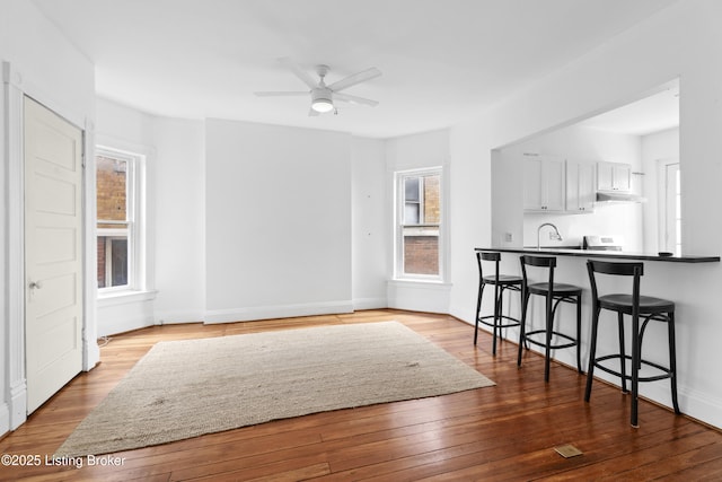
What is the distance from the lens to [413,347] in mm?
3811

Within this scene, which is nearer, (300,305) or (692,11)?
(692,11)

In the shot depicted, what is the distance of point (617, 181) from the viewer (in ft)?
17.8

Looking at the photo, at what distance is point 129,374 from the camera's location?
311 centimetres

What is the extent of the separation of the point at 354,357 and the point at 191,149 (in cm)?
369

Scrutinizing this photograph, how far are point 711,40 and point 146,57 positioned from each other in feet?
14.0

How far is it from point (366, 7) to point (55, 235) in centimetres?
291

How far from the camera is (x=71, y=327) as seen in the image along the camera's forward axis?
299cm

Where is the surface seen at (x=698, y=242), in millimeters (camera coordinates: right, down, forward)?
(2214, 7, 2307)

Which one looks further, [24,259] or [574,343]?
[574,343]

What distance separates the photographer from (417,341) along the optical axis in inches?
158

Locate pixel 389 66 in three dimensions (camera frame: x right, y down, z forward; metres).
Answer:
(0.27, -1.67, 3.36)

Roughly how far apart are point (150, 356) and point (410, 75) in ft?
12.7

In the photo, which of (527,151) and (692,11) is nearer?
(692,11)

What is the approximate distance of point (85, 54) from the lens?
3129 millimetres

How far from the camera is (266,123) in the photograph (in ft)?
16.7

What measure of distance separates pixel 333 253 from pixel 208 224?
184 cm

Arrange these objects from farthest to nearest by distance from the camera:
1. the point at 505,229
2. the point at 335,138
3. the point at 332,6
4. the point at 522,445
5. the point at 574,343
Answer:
1. the point at 335,138
2. the point at 505,229
3. the point at 574,343
4. the point at 332,6
5. the point at 522,445

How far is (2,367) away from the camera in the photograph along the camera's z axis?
2174 millimetres

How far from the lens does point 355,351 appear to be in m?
3.69

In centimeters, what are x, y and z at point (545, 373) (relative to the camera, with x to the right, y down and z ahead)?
(156, 111, 297)

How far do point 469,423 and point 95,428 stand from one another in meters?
2.40

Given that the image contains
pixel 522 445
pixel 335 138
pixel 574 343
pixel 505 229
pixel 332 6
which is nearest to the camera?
pixel 522 445
